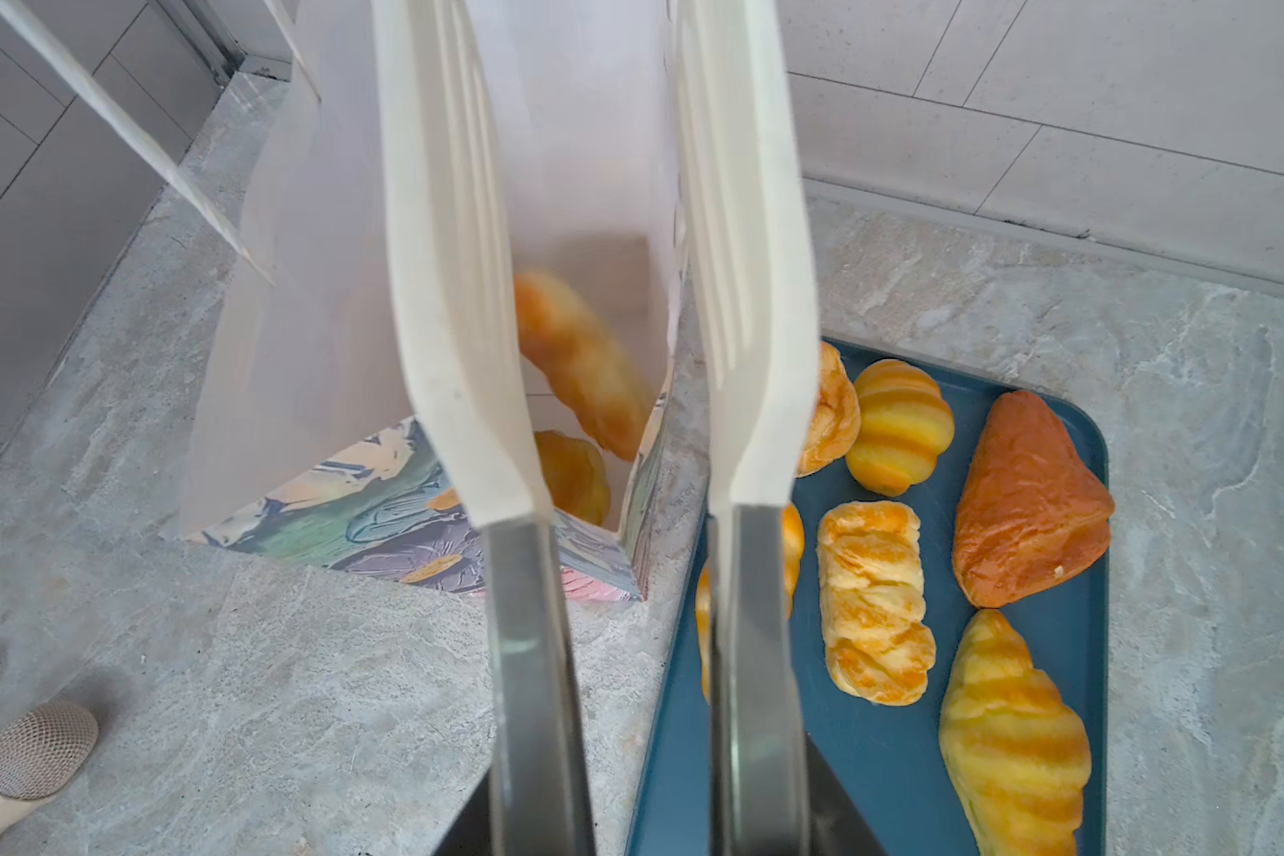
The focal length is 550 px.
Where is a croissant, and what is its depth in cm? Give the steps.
Pixel: (1013, 740)
Edges: (948, 772), (1080, 720)
Size in the image = sqrt((1080 - 948)**2 + (772 - 720)**2) = 142 px
Actual size ~ 7.8 cm
Depth = focal length * actual size / size in the image = 550 * 7.8 / 142 = 30.2 cm
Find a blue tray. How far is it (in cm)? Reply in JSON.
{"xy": [878, 743], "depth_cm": 34.4}
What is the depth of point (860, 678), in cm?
31.5
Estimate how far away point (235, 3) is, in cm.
49.7
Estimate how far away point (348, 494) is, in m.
0.142
